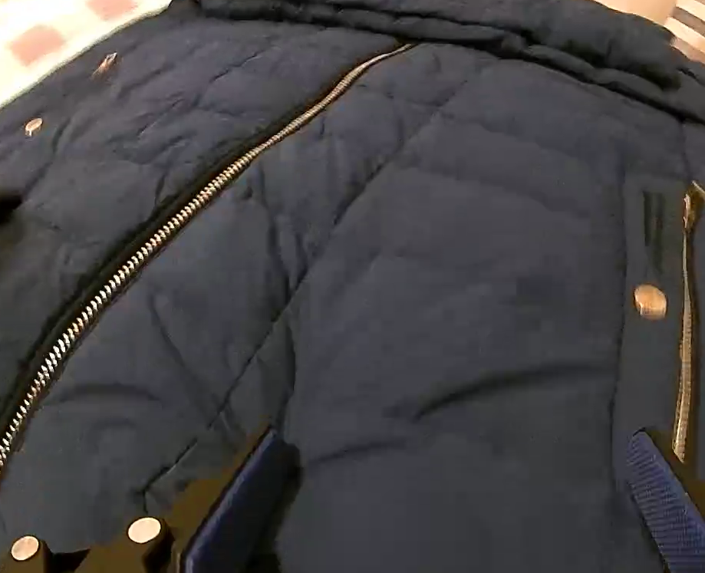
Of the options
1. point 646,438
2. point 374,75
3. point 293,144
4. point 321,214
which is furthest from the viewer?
point 374,75

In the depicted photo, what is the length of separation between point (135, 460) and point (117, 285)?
0.06m

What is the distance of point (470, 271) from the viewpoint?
0.447 ft

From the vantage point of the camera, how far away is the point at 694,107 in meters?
0.24

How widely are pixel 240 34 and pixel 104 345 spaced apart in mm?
258

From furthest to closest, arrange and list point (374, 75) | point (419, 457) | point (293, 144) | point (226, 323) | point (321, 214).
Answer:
1. point (374, 75)
2. point (293, 144)
3. point (321, 214)
4. point (226, 323)
5. point (419, 457)

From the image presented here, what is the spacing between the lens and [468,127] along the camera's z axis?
0.641ft

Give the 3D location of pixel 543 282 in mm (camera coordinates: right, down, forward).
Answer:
(57, -2, 134)

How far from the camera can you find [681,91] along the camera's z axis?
254 millimetres

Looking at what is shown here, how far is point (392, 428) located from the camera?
11.3cm

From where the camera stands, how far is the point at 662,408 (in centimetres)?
10.6

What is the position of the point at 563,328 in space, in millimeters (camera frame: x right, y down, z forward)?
(59, 12, 123)

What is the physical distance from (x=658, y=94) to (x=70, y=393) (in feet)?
1.14

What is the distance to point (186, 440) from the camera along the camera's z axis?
11.5cm

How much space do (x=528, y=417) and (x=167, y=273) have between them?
119 mm

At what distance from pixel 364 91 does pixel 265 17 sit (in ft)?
0.62

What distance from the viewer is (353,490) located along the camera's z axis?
0.342ft

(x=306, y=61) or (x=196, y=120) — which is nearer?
(x=196, y=120)

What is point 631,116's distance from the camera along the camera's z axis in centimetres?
21.9

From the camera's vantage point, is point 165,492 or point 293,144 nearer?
point 165,492

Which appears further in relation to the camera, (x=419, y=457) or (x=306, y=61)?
(x=306, y=61)

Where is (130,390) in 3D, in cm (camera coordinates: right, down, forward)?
(-6.5, 2.8, 12.3)
